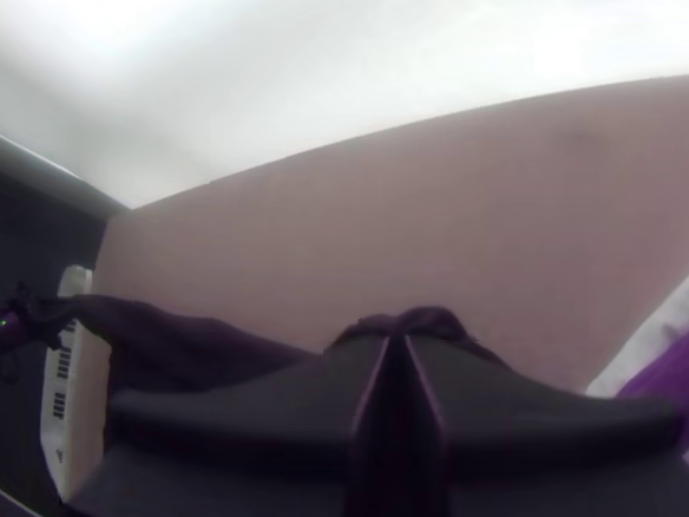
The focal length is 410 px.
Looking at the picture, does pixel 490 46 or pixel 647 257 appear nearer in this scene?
pixel 647 257

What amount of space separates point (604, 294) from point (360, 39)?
0.342 m

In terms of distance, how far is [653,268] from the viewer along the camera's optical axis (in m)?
0.157

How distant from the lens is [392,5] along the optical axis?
12.86 inches

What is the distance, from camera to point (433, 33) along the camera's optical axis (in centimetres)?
34.6

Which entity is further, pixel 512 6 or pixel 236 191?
pixel 236 191

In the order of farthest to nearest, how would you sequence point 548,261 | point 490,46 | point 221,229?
1. point 221,229
2. point 490,46
3. point 548,261

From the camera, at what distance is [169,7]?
0.376m

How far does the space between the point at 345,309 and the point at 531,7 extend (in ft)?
0.994

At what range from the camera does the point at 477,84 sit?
0.388 m

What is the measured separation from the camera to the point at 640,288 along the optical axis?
0.522 feet

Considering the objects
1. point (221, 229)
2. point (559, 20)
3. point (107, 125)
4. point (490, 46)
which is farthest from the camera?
point (107, 125)

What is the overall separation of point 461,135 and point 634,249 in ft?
0.456

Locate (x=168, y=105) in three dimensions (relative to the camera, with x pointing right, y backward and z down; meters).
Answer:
(-0.285, -0.564, -0.232)

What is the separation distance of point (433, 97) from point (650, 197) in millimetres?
308

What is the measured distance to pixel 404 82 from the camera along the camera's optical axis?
419mm

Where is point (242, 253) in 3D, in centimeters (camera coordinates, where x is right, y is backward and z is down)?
(-9.8, -38.0, -0.4)

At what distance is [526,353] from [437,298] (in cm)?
6.4

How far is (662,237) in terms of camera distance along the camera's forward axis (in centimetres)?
15.6

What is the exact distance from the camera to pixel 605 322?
0.548 feet

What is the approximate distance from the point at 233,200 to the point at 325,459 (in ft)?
1.348

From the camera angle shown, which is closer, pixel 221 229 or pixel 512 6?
pixel 512 6

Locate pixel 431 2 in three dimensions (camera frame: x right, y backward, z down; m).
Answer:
(0.073, -0.312, -0.234)
